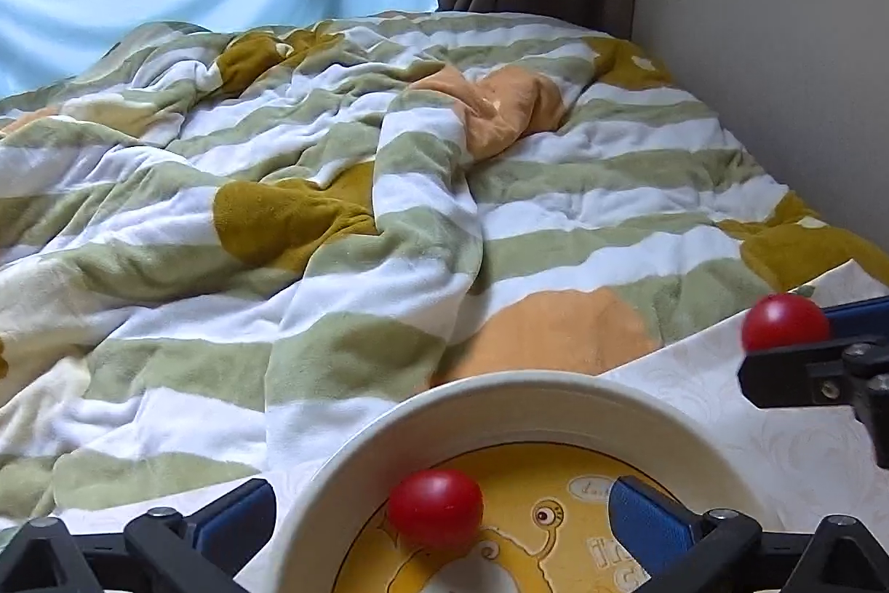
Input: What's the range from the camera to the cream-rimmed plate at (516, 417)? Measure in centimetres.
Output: It's about 21.6 centimetres away.
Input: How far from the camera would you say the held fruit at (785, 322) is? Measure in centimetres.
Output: The depth is 14.8 centimetres.
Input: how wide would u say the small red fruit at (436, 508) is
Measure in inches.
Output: Looks like 1.4 inches.
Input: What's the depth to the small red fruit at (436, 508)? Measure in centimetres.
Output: Maybe 18.6 centimetres.
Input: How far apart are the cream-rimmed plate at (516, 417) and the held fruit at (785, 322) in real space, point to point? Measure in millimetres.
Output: It comes to 110 millimetres.
